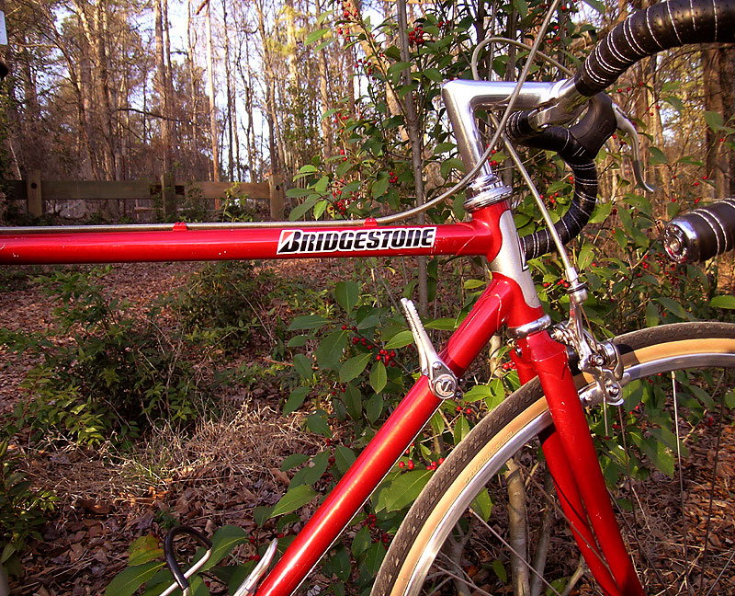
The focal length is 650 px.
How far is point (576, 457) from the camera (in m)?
0.532
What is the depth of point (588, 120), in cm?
51.6
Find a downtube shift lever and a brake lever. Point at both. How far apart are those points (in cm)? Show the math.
Downtube shift lever: pixel (430, 356), depth ≈ 50.6 cm
Brake lever: pixel (634, 146), depth ≈ 53.4 cm
Offset across the image ≈ 24.1 cm
Depth offset = 53.4 - 50.6 = 2.8 cm
Straight-line distance = √(offset across the image² + depth offset²) = √(24.1² + 2.8²) = 24.3 cm
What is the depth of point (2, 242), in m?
0.495
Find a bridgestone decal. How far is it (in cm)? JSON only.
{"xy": [355, 240], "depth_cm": 52.1}
